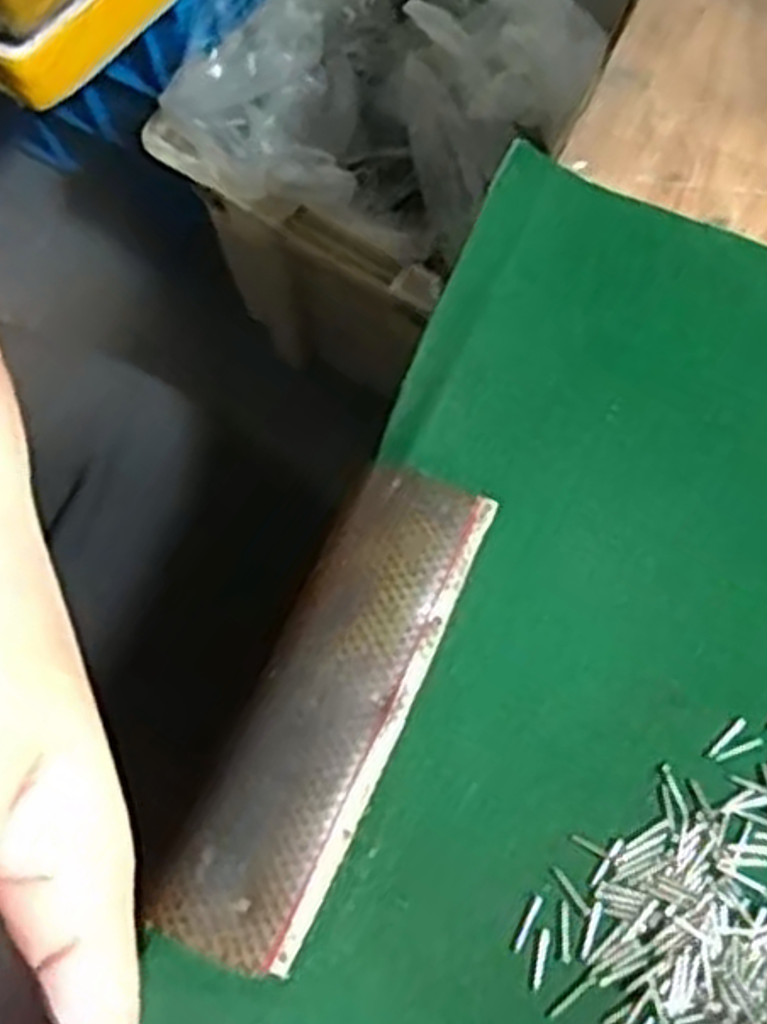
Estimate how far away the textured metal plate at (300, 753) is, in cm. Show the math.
Edge pixels: (442, 482), (203, 960)
True size: about 12.6 cm
Size in pixels = sqrt((442 - 203)^2 + (960 - 482)^2) = 534 px
Focal length: about 1120 px
Distance = focal length * true size / size in pixels = 1120 * 12.6 / 534 = 26.4 cm
